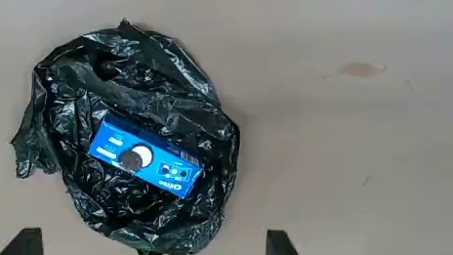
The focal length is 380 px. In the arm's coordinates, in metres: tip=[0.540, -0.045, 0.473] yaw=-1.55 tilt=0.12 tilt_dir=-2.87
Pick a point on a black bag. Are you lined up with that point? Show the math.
Black bag: pixel (126, 70)
Spot straight below the gripper: (166, 81)
Gap right in the picture ≈ -0.056 m
Gap up in the picture ≈ 0.014 m
Picture right, in the arm's axes = (cos(yaw), sin(yaw)) = (cos(-1.55), sin(-1.55)) = (0.021, -1.000)
Picture up, in the arm's axes = (-sin(yaw), cos(yaw)) = (1.000, 0.021)
Move = gap right · picture right + gap up · picture up = -0.056 · (0.021, -1.000) + 0.014 · (1.000, 0.021) = (0.013, 0.056) m
Target = tip + move = (0.540, -0.045) + (0.013, 0.056) = (0.553, 0.011) m
Distance to move = √(0.013² + 0.056²) = 0.057 m
Lined up (within 0.02 m)? 0.057 ≥ 0.02, so no
